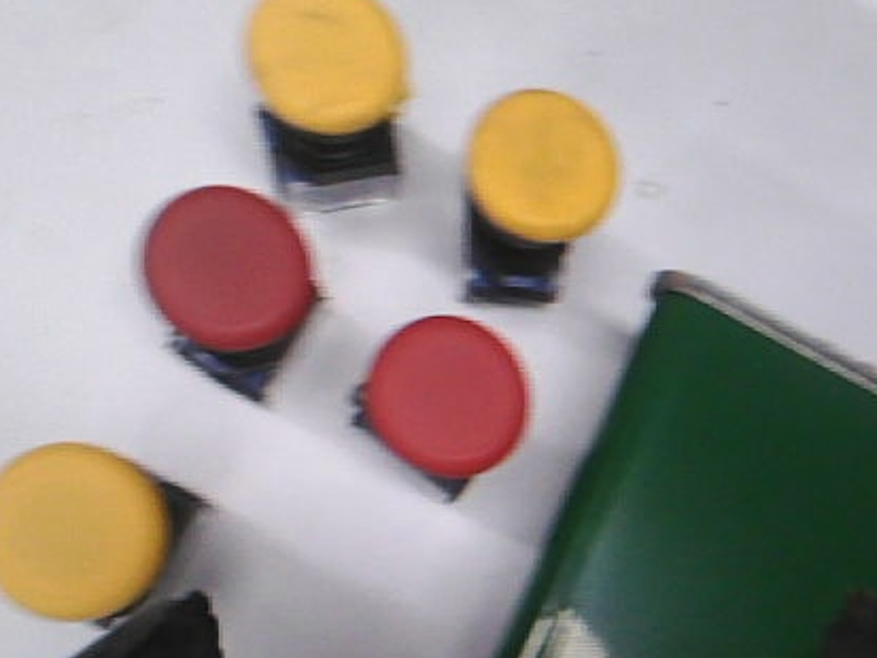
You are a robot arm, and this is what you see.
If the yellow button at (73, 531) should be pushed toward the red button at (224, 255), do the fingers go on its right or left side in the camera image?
left
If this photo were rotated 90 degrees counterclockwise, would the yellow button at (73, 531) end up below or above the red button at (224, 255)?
below
